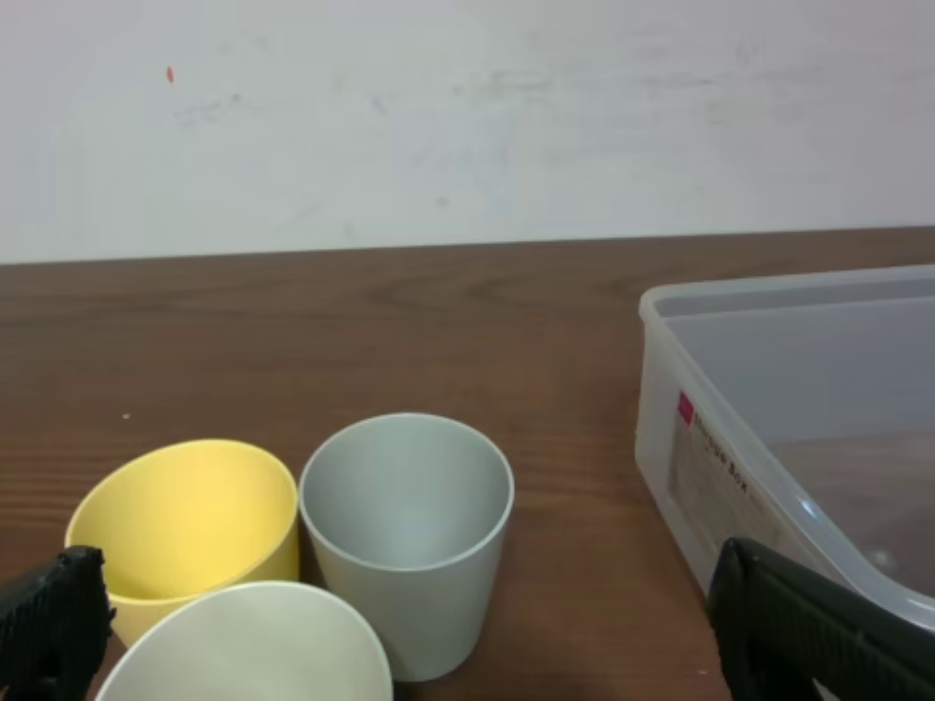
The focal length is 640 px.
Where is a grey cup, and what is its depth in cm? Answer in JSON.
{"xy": [406, 478], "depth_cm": 26.7}
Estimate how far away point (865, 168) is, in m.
0.556
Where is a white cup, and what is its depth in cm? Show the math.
Location: (267, 641)
Endpoints: (139, 640), (376, 640)
Size in the image = 376 − 139 = 237 px
Physical size ≈ 6.6 cm
Distance = focal length × physical size ÷ size in the image = 640 × 6.6 ÷ 237 = 17.8 cm
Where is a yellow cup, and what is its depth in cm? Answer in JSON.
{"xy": [186, 516], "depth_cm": 25.5}
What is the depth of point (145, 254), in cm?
60.5
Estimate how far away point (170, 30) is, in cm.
50.0
